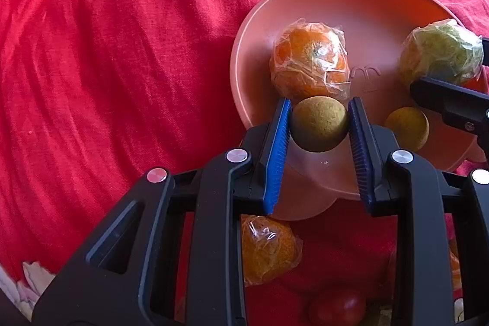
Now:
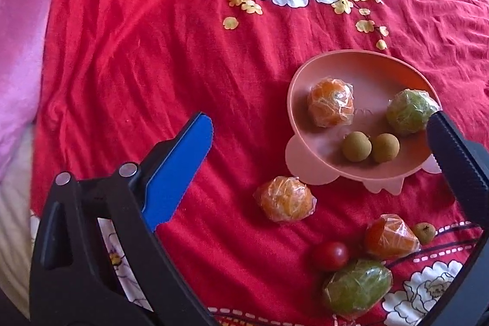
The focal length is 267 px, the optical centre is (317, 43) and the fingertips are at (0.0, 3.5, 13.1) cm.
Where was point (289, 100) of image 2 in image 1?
[233, 67]
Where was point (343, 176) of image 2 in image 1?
[344, 198]
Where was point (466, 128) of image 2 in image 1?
out of view
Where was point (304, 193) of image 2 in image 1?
[278, 238]
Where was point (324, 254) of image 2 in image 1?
[328, 309]
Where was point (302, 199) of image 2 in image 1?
[276, 250]
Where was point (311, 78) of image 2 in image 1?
[275, 25]
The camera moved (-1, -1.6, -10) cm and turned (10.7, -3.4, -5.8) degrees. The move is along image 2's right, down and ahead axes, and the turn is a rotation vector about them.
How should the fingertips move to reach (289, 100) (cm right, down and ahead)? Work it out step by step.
Match in image 1: (233, 67)
Lens distortion: small
With the camera's turn undone = (233, 67) rotated by (-10.7, 3.4, 5.8) degrees = (243, 110)
Parallax in x = 243 - 289 = -46 px
Pixels from centre = 243 - 317 = -74 px
Depth = (focal length · move right - pixels from centre · move ahead) / parallax = (267 · (-1) - (-74) · (-10)) / (-46) = (-267 - 740) / (-46) = -1007 / (-46) = 21.9 cm
Right of the camera ≈ -2.4 cm
Down from the camera ≈ 4.9 cm
Offset = (right, down, depth) - fingertips = (-2.4, 4.9, 21.9) - (0.0, 3.5, 13.1) = (-2.4, 1.4, 8.8) cm
Between the fingers? no
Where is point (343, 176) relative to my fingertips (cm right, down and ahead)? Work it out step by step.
Match in image 1: (344, 198)
Lens distortion: large, but it has little effect on this depth
With the camera's turn undone = (344, 198) rotated by (-10.7, 3.4, 5.8) degrees = (344, 278)
Parallax in y = 278 - 176 = 102 px
Pixels from centre = 278 - 43 = 235 px
Depth = (focal length · move down - pixels from centre · move ahead) / parallax = (267 · (-1.6) - 235 · (-10)) / 102 = (-427.2 - (-2350)) / 102 = 1922.8 / 102 = 18.9 cm
Right of the camera ≈ 2.0 cm
Down from the camera ≈ 10.5 cm
Offset = (right, down, depth) - fingertips = (2.0, 10.5, 18.9) - (0.0, 3.5, 13.1) = (2.0, 7.0, 5.8) cm
Between the fingers? no
